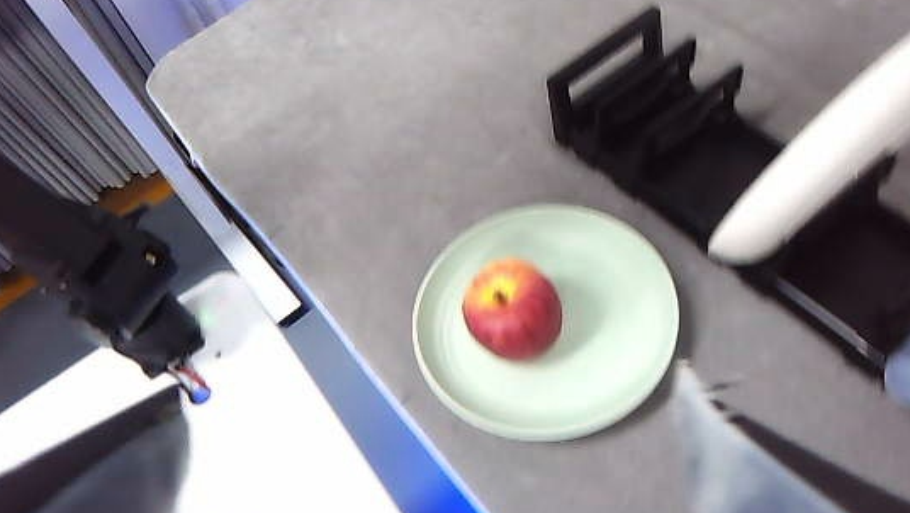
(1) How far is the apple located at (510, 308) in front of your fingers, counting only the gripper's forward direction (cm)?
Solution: 37.5cm along the approach axis.
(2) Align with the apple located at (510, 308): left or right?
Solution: Right, judging by the image.
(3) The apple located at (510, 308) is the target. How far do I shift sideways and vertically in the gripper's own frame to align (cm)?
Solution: Move the gripper 5.2cm to the right and 15.7cm down.
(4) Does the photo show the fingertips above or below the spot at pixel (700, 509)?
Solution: In the photo, the fingertips are above the spot at pixel (700, 509).
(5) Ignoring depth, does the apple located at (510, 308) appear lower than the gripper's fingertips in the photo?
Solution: No.
